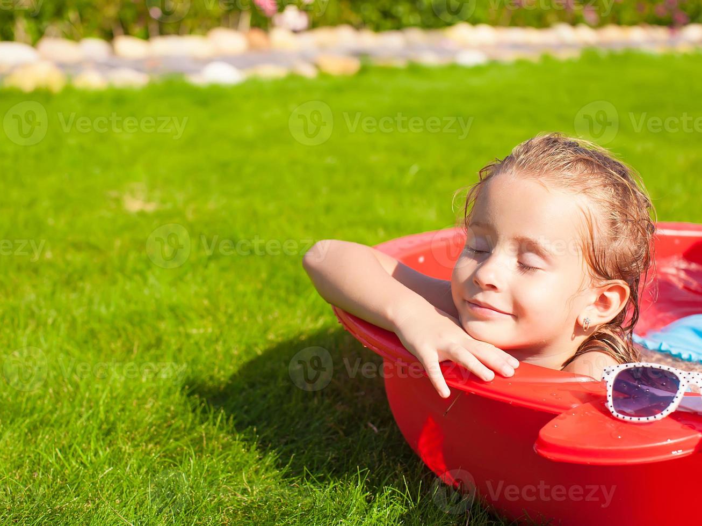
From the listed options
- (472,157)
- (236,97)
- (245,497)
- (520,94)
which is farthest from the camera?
(520,94)

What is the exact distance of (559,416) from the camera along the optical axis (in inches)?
50.9

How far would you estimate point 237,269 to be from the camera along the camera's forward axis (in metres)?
3.05

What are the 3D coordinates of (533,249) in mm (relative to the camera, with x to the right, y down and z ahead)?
(383, -28, 1597)

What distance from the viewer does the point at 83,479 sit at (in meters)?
1.85

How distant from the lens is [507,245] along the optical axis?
1.61 metres

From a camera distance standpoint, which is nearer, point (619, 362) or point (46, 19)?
point (619, 362)

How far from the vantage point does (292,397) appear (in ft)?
7.50

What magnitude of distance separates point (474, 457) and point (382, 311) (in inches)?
14.5

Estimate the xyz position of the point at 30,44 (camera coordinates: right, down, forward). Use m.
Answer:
(-2.80, -1.91, 6.63)

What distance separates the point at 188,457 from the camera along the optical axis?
196 centimetres

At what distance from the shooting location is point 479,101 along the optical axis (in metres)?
6.23

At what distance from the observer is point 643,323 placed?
8.95 feet

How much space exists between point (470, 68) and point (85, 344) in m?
6.11

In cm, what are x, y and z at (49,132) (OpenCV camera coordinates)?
(-180, -78, 452)

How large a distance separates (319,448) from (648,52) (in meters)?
9.60

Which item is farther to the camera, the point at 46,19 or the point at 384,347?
the point at 46,19

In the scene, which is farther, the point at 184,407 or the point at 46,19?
the point at 46,19

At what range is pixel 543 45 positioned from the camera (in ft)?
34.4

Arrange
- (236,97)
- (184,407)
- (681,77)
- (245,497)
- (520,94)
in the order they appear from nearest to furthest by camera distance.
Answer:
(245,497)
(184,407)
(236,97)
(520,94)
(681,77)

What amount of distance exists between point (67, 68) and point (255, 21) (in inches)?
101

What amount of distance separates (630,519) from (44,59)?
6315 millimetres

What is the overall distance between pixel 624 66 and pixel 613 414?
28.0 ft
